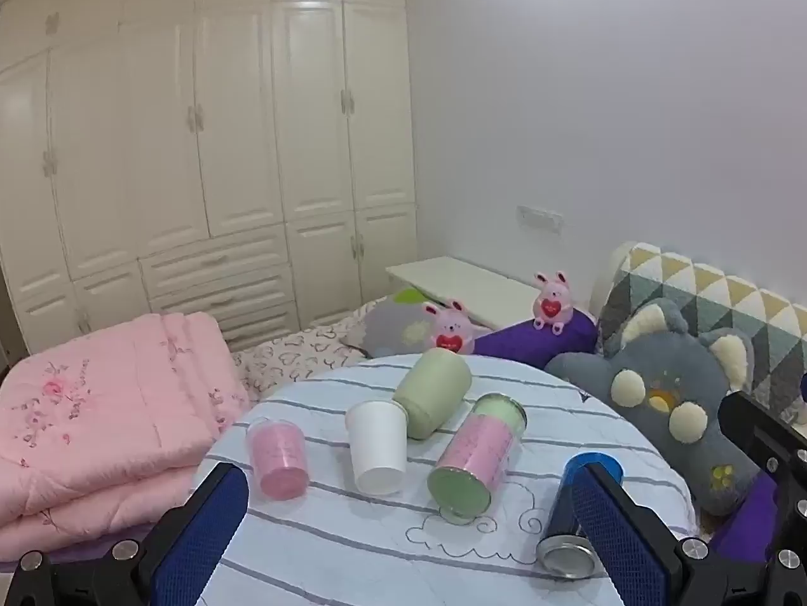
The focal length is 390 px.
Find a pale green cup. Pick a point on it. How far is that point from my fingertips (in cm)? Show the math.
Where the fingertips would meet: pixel (406, 456), depth ≈ 13.1 cm
Pale green cup: pixel (431, 392), depth ≈ 46.2 cm
Ahead = object depth - fingertip depth = 46.2 - 13.1 = 33.1 cm
Right of the fingertips ≈ 2.9 cm
Down from the fingertips ≈ 1.0 cm
Straight-line distance = √(ahead² + right² + down²) = √(33.1² + 2.9² + 1.0²) = 33.2 cm
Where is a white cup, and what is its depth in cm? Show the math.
Position in the image: (378, 423)
Opposite edges: (373, 401), (386, 493)
Size in the image = √((386 - 373)² + (493 - 401)²) = 93 px
True size ≈ 10.0 cm
Distance from the camera = focal length × true size / size in the image = 390 × 10.0 / 93 = 41.9 cm
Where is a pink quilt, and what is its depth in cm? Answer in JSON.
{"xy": [96, 435], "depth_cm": 68.7}
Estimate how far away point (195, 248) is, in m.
1.690
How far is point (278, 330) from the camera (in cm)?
208.6
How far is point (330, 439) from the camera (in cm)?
47.2
